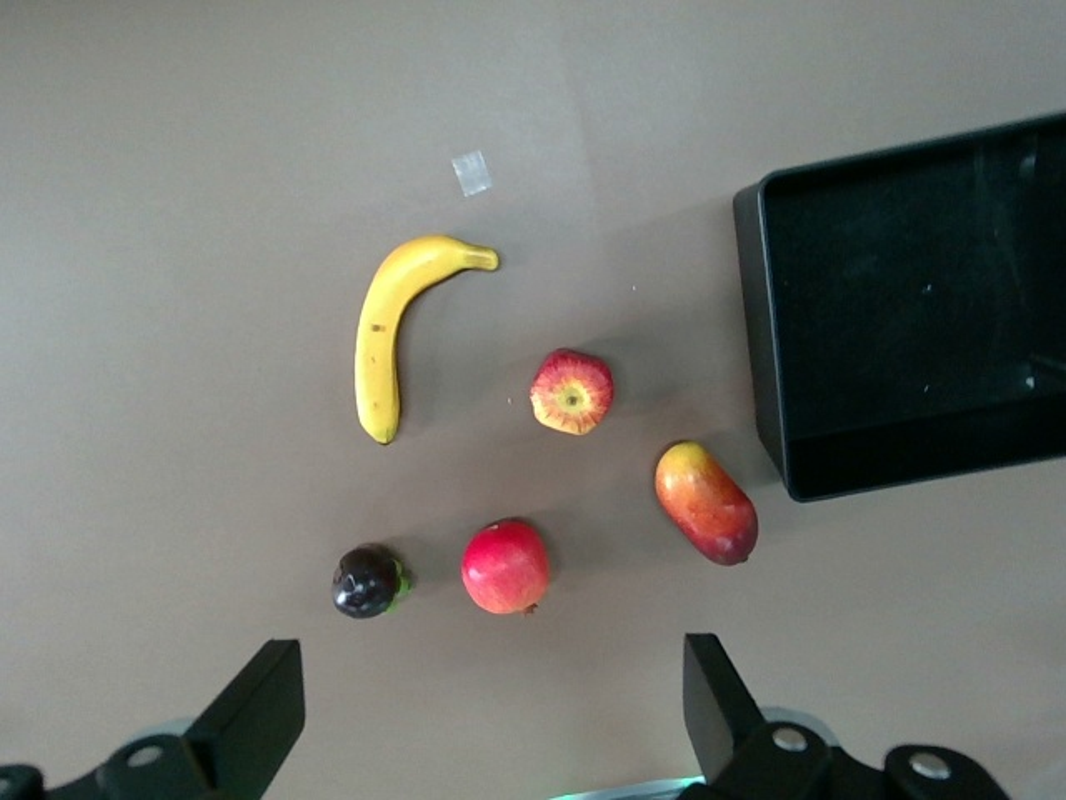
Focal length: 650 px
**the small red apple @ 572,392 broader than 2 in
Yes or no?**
yes

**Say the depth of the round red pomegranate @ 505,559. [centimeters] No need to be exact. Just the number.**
55

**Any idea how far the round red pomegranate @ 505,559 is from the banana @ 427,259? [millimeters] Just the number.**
255

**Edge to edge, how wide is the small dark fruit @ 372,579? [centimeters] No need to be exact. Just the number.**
7

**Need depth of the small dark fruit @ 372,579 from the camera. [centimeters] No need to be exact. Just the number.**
57

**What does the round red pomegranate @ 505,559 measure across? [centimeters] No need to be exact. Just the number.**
8

